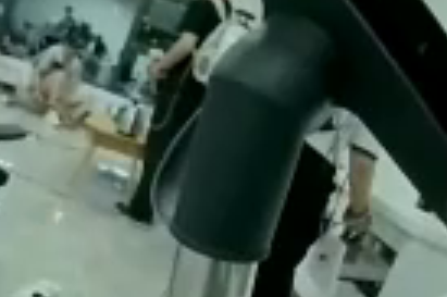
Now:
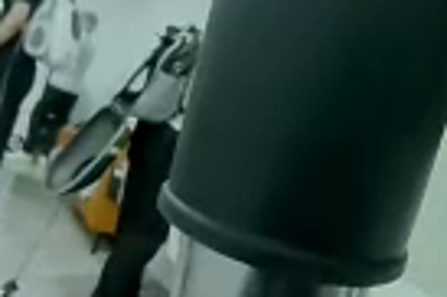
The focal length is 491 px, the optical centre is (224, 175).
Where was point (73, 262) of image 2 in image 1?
hidden
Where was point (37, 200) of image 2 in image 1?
hidden
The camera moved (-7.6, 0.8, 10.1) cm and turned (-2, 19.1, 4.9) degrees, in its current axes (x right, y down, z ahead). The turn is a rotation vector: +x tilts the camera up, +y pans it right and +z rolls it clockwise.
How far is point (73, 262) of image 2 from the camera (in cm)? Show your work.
Same point in image 1: hidden, so can't triangulate
Estimated depth ≈ 257.8 cm
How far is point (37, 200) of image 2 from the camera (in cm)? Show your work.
Same point in image 1: hidden, so can't triangulate
Estimated depth ≈ 349.3 cm
